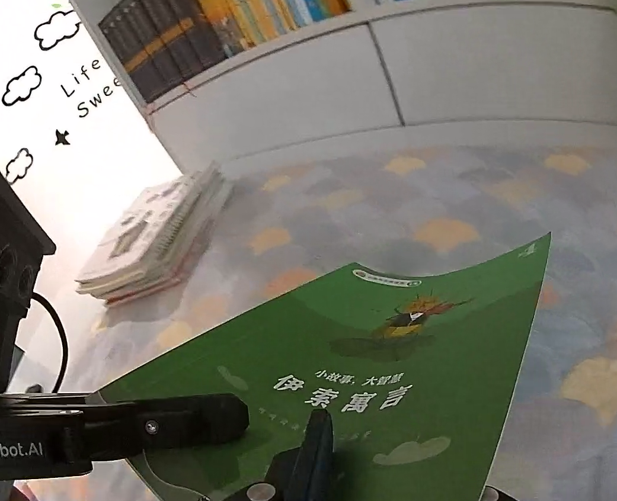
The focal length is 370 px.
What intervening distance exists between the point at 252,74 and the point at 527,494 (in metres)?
0.616

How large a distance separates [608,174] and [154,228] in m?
0.523

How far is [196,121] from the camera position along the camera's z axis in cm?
65.3

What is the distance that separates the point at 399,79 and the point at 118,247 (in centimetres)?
44.1

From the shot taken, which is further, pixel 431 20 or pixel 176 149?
pixel 176 149

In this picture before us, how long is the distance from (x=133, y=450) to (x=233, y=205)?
1.422 ft

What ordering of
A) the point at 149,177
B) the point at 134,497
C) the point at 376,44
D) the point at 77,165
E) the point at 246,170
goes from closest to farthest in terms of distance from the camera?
the point at 134,497 < the point at 376,44 < the point at 246,170 < the point at 77,165 < the point at 149,177

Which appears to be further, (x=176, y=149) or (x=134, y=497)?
(x=176, y=149)

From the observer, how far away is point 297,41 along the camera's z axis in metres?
0.472

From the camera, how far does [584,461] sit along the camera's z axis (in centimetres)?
13.0

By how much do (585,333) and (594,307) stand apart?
0.080 feet

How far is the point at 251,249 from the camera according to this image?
413mm

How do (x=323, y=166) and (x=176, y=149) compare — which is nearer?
(x=323, y=166)

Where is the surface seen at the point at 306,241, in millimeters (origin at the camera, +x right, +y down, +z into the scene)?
(-3, -9, 377)

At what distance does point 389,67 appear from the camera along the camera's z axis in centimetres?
45.5

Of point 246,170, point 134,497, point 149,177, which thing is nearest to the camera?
point 134,497

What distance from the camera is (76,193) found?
1521 mm

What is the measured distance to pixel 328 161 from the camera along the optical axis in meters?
0.508

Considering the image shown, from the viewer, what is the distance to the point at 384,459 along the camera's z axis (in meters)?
0.100

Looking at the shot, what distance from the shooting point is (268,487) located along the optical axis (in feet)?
0.243

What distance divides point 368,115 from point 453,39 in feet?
0.582

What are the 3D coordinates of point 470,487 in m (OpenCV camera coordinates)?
(0.041, 0.061, 0.073)

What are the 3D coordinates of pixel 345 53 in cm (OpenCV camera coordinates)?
(3.9, -28.4, 46.5)
